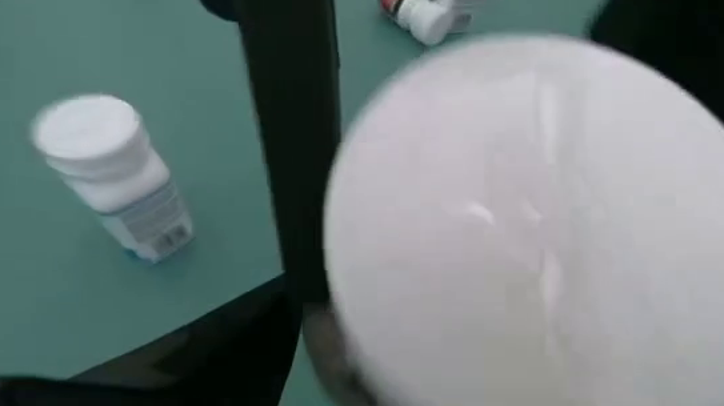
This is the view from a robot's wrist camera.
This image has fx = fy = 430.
The white bottle at x=88, y=133 sits 0.170 metres from the gripper's fingertips.
